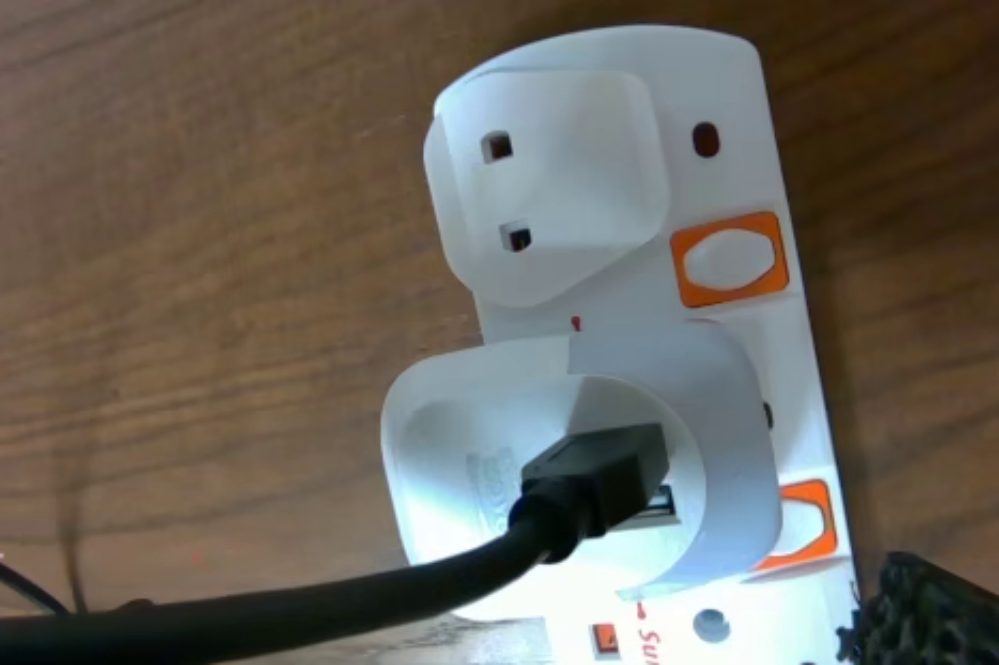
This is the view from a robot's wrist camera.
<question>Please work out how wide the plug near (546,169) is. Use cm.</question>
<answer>4.6</answer>
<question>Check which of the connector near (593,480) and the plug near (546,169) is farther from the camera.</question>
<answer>plug</answer>
